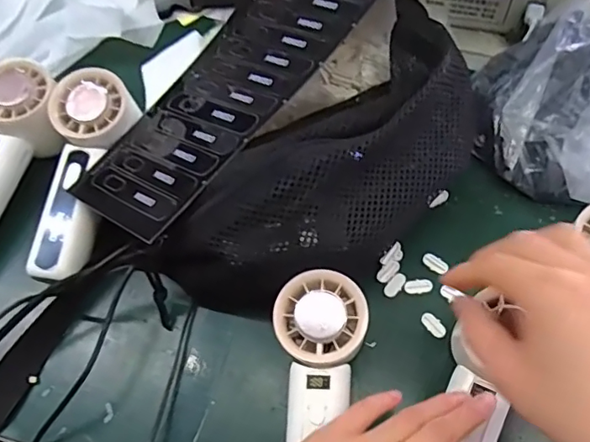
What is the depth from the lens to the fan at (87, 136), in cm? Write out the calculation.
Opposite edges: (106, 69), (32, 277)
True span across the line of sight ≈ 16.1 cm
Span in pixels = √((106 − 32)² + (277 − 69)²) = 221 px
Focal length ≈ 530 px
Distance from the camera = focal length × true span / span in pixels = 530 × 16.1 / 221 = 38.6 cm
